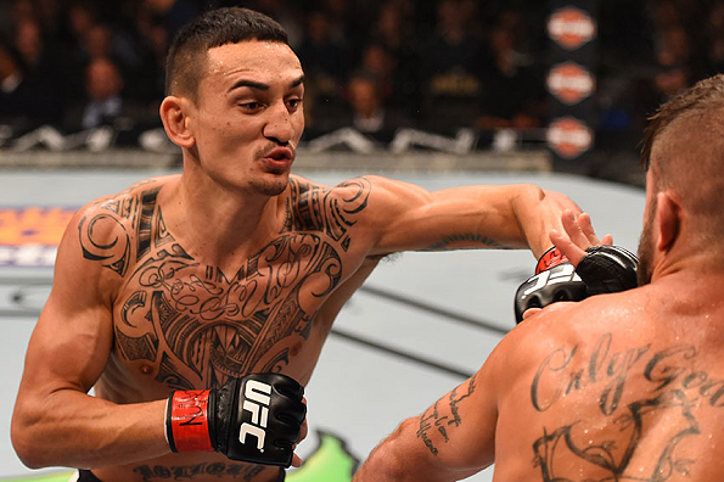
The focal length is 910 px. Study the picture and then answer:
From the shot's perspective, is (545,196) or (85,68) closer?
(545,196)

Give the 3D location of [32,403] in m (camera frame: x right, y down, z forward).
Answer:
(-0.72, 0.35, 2.00)

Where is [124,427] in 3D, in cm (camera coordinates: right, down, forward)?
(-50, 40, 195)

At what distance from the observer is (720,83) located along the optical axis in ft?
4.44

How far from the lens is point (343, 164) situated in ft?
27.7

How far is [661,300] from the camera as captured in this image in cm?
135

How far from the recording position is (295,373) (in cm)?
236

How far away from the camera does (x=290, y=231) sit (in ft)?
7.65

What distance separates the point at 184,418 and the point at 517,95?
737 cm

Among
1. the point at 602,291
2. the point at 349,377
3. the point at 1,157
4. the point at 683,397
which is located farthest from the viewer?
the point at 1,157

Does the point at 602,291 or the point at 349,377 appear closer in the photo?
the point at 602,291

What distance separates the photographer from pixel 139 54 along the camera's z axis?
29.9ft

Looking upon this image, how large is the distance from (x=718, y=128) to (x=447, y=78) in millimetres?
7812

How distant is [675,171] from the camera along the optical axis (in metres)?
1.34

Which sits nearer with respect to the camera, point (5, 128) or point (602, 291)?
point (602, 291)

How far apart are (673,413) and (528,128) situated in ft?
25.0

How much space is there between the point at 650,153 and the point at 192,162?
117 cm

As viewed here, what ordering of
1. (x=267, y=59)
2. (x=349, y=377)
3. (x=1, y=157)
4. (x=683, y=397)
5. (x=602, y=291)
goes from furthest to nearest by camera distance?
(x=1, y=157), (x=349, y=377), (x=267, y=59), (x=602, y=291), (x=683, y=397)

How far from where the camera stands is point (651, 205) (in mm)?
1389

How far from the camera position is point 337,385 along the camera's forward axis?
12.8 feet

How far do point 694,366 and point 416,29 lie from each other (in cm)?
854

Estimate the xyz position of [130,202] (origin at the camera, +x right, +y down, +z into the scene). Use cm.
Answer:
(-57, -9, 226)

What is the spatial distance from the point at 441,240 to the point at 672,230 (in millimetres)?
1116
